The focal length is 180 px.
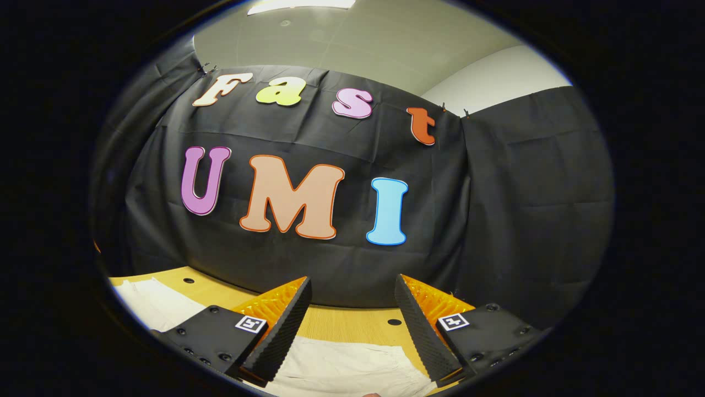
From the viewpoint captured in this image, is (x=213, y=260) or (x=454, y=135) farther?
(x=454, y=135)

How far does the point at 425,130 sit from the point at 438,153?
0.156 meters

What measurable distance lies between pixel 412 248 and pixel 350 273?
0.287 m

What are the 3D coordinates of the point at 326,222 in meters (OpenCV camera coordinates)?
(-0.097, 0.079, 0.621)

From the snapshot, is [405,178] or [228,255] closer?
[228,255]

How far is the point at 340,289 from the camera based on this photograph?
0.622m

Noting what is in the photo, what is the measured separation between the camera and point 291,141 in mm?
602

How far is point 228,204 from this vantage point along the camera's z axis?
54.0 centimetres

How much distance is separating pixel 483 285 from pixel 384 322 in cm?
57.4

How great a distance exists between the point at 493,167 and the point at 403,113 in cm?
63.4

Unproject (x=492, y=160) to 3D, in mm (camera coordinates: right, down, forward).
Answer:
(834, -287, 797)

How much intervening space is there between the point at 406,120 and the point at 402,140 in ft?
0.563

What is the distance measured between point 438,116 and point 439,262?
99.8 centimetres

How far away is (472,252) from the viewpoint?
2.579ft

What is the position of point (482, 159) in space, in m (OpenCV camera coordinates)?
(0.804, -0.304, 0.857)

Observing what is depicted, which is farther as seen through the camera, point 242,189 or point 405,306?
point 242,189

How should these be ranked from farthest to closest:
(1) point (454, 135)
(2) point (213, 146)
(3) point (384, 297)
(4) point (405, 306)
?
(1) point (454, 135), (3) point (384, 297), (2) point (213, 146), (4) point (405, 306)

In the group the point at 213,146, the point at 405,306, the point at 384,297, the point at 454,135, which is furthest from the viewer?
the point at 454,135

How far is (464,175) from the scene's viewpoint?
907mm

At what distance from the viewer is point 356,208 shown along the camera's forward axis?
26.16 inches

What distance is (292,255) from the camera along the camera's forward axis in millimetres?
598

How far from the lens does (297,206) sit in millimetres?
594

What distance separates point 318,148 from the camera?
2.057 feet
